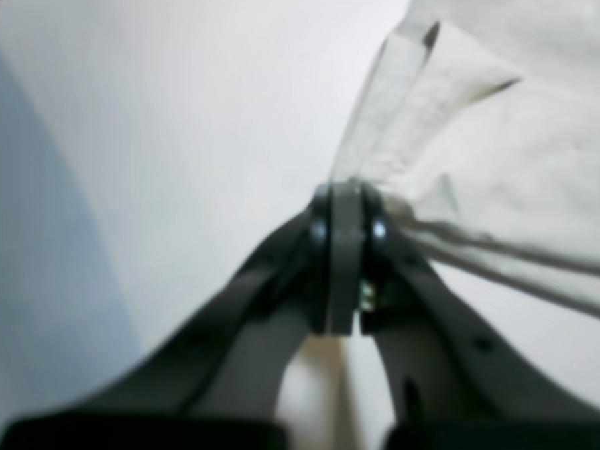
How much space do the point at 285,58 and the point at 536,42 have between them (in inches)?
3.96

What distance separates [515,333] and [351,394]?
73mm

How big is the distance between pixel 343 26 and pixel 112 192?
0.122 metres

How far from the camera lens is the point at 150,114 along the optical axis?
0.163 meters

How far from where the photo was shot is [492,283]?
140 millimetres

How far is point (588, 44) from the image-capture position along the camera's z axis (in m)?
0.128

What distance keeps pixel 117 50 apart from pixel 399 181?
0.443ft

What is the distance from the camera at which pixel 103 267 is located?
16.8cm

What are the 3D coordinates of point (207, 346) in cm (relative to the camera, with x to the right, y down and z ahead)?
(-1.5, 2.1, 6.3)

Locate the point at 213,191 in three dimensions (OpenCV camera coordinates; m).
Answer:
(-0.036, -0.014, 0.158)

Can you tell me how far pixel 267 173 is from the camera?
154 millimetres

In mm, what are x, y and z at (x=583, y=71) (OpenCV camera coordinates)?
(112, -61, 131)

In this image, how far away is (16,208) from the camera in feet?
0.575

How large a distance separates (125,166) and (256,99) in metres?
0.064

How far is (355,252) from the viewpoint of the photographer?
93 millimetres

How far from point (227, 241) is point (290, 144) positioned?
0.161ft

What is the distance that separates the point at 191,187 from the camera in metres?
0.160

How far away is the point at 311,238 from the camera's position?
94mm
